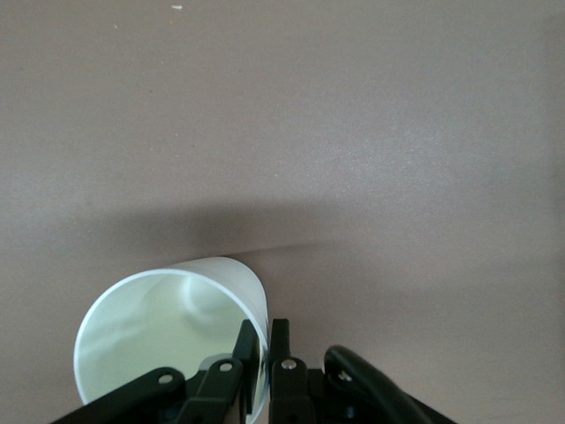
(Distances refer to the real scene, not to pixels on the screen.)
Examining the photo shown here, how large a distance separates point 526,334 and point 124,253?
24.9 centimetres

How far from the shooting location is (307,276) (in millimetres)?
207

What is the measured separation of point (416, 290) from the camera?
0.672 ft

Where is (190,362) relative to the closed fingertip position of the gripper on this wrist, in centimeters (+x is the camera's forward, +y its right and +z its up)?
(2.5, -4.2, -2.3)

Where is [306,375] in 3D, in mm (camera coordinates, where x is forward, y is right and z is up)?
(113, 7, -54)

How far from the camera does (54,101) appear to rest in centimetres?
20.9

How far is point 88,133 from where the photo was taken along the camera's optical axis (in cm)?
20.9

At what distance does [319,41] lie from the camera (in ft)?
0.656

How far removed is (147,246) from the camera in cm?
21.1

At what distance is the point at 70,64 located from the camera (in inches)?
8.17

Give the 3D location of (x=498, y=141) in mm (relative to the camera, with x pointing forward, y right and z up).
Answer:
(198, 125, 42)

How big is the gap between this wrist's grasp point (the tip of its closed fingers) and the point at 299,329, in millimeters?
51

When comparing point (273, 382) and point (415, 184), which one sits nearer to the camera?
point (273, 382)

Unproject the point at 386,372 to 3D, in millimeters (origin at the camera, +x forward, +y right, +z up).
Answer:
(208, 62, -97)

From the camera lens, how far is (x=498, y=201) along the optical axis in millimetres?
200

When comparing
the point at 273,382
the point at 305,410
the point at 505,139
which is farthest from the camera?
the point at 505,139

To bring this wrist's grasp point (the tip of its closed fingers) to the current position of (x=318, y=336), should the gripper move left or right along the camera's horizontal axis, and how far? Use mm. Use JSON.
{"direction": "right", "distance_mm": 31}

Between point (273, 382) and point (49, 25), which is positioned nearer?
point (273, 382)

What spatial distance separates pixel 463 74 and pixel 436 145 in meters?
0.044

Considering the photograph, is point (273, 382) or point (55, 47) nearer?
point (273, 382)

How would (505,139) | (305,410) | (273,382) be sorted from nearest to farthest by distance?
(305,410)
(273,382)
(505,139)

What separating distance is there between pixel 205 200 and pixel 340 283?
0.314ft

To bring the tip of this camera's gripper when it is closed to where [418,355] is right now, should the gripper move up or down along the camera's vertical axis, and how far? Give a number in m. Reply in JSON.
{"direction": "down", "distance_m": 0.027}

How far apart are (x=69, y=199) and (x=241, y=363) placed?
0.534ft

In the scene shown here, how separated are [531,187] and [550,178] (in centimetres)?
1.2

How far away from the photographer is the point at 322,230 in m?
0.206

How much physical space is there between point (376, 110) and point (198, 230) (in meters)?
0.129
